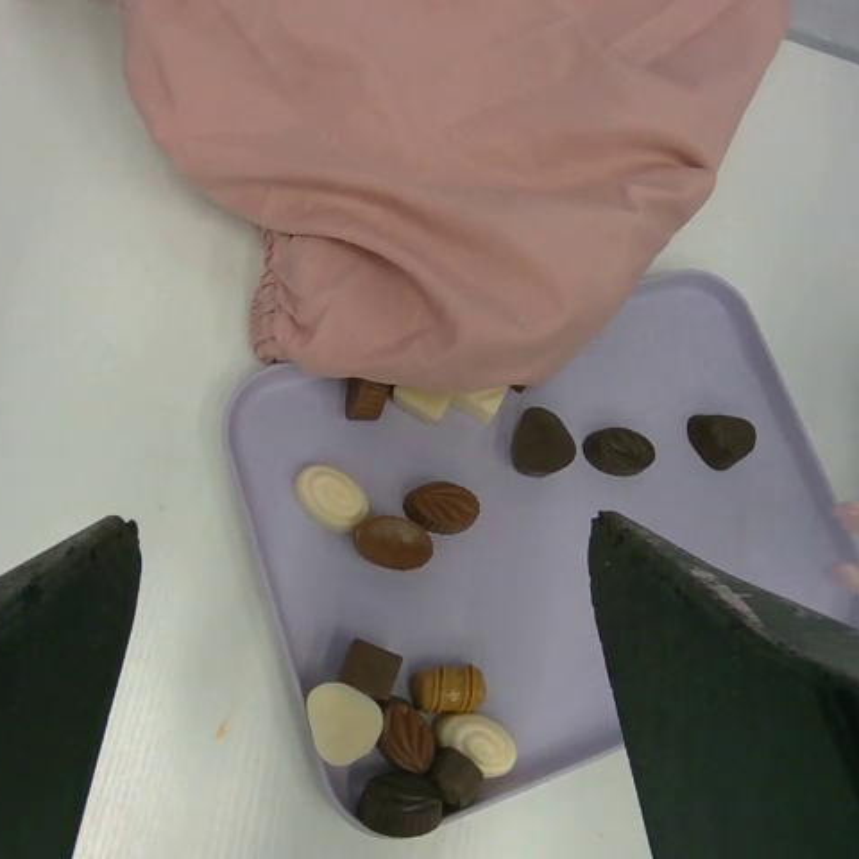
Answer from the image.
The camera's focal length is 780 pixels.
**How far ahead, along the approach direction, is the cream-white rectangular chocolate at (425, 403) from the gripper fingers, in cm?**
about 17.1 cm

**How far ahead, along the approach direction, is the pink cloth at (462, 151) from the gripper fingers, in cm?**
about 28.1 cm

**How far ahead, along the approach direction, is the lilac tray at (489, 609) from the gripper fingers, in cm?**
about 8.9 cm

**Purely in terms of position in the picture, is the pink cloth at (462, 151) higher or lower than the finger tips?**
higher

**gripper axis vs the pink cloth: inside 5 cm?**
no

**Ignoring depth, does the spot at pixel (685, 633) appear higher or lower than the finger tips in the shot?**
lower

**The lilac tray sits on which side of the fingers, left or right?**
right

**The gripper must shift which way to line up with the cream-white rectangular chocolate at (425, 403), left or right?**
right

